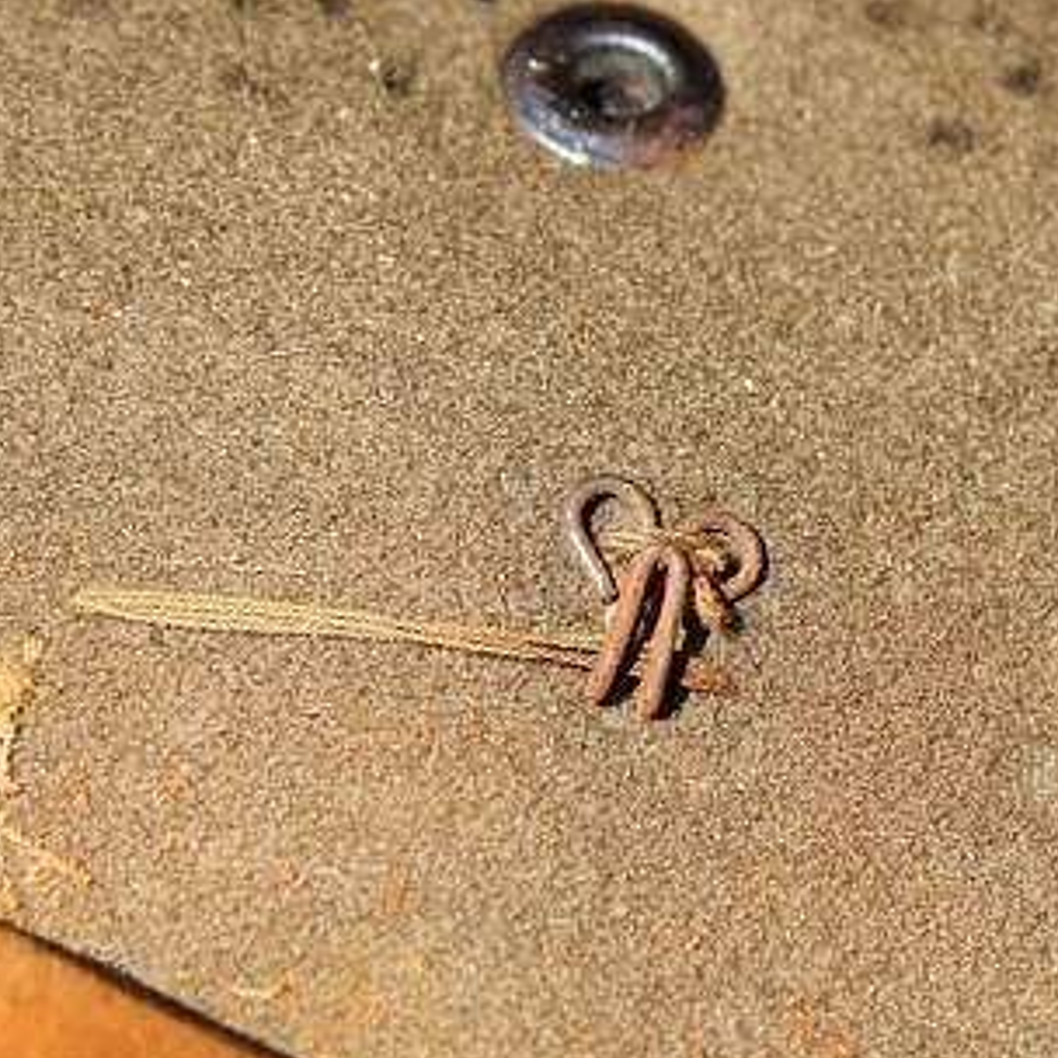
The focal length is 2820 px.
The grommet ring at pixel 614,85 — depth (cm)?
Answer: The z-distance from the camera to the grommet ring at pixel 614,85 is 14.1 cm.
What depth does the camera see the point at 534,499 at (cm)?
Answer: The camera is separated from the point at 534,499 by 12.6 cm.
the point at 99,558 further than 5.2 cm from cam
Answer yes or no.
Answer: Yes
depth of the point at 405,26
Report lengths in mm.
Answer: The point at 405,26 appears at a camera distance of 140 mm.
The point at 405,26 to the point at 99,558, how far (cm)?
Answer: The direct distance between the point at 405,26 and the point at 99,558 works out to 3.4 cm.
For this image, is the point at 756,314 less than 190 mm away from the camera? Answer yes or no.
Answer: Yes
